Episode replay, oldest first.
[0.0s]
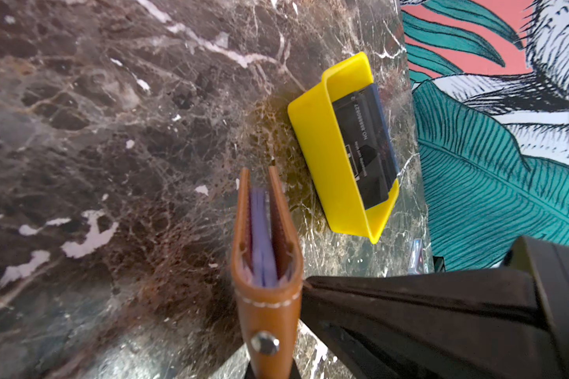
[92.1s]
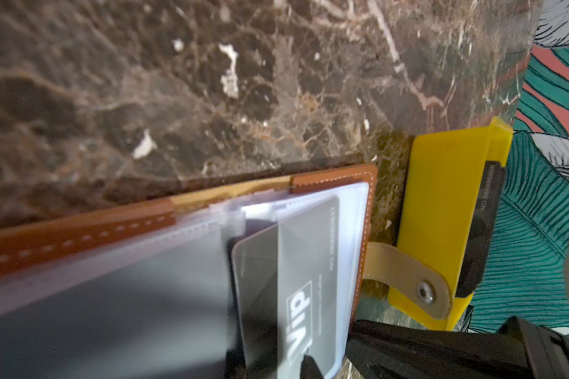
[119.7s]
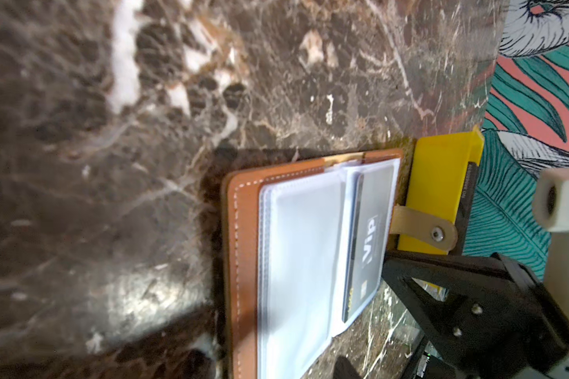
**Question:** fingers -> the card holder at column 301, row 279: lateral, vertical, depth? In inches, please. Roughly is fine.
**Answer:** 1 inch to the right; 1 inch up; 1 inch forward

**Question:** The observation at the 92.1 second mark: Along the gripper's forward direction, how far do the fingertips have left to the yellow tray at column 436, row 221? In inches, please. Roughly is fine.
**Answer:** 3 inches

